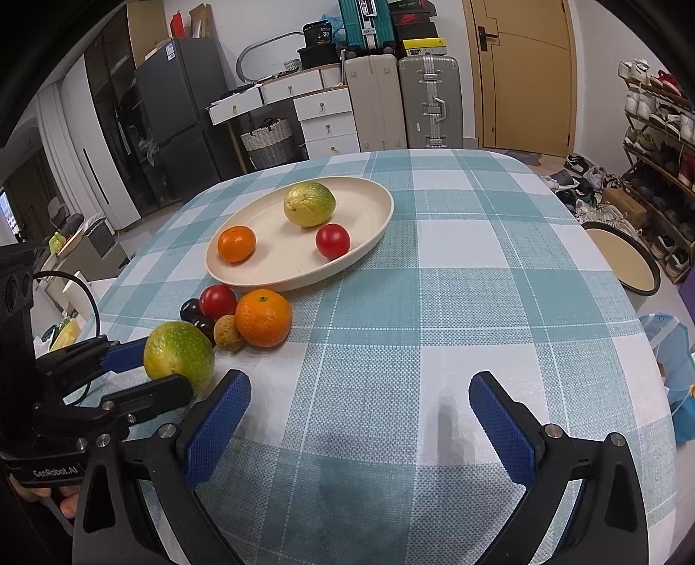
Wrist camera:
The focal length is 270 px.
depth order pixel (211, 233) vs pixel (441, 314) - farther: pixel (211, 233)
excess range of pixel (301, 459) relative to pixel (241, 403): 33 mm
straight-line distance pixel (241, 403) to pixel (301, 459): 59 mm
